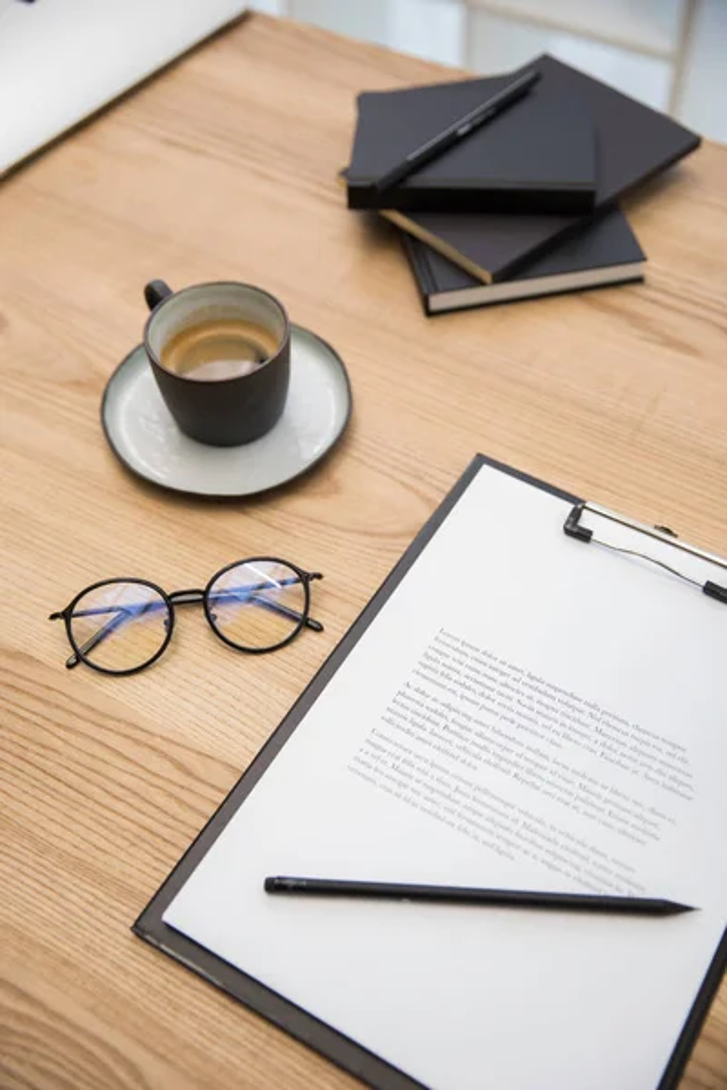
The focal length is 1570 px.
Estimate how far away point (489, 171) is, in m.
0.925
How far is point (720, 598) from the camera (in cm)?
78.6
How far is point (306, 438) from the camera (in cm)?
85.7
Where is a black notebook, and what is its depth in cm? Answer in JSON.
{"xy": [535, 233], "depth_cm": 91.9}
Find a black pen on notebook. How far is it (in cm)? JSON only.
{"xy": [471, 896], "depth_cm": 70.1}
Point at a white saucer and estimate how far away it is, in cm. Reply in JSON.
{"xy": [229, 464], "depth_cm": 84.7}
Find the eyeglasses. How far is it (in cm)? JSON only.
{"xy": [228, 607], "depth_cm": 80.0}
